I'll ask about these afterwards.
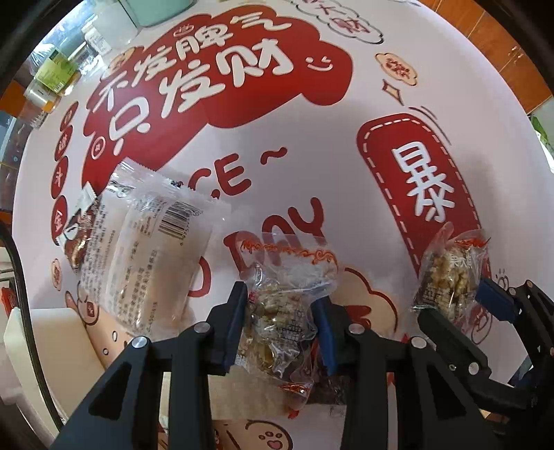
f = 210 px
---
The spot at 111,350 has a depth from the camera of 13.9 centimeters.
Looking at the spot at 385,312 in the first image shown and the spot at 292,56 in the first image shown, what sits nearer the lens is the spot at 385,312 in the first image shown.
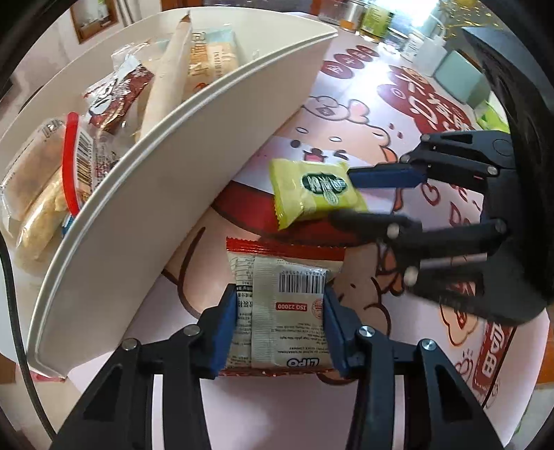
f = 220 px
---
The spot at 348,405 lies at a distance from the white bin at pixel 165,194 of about 16.7 centimeters.
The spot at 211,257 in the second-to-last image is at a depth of 14.1 centimeters.
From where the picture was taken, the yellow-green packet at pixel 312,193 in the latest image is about 13.2 centimeters away.
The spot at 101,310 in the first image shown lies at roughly 14.3 centimeters from the camera.
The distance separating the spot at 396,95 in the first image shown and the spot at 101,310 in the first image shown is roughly 34.7 centimeters.
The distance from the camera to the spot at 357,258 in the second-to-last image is 13.5 centimeters.
